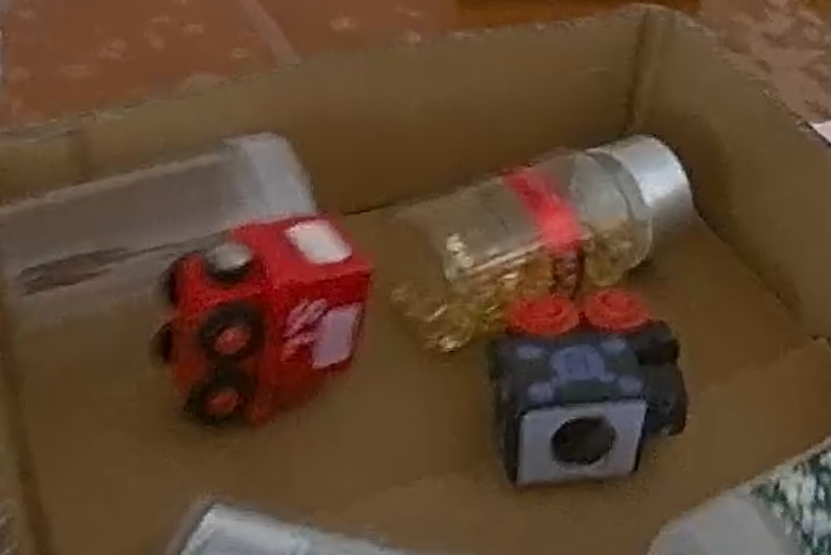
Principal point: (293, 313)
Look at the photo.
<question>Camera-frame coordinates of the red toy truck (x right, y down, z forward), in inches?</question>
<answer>(0.0, 0.0, 11.0)</answer>
